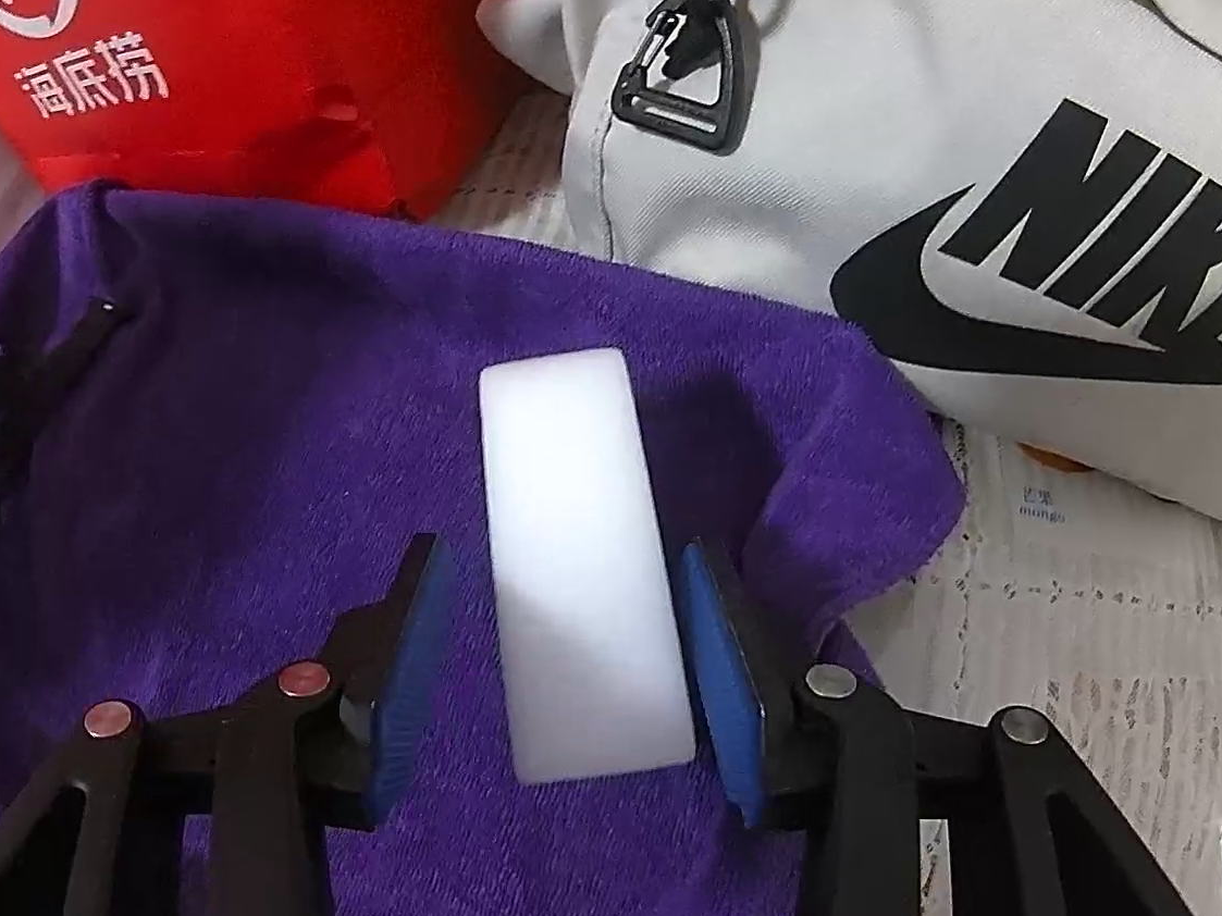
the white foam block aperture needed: 1.1 inches.
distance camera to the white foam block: 3.9 inches.
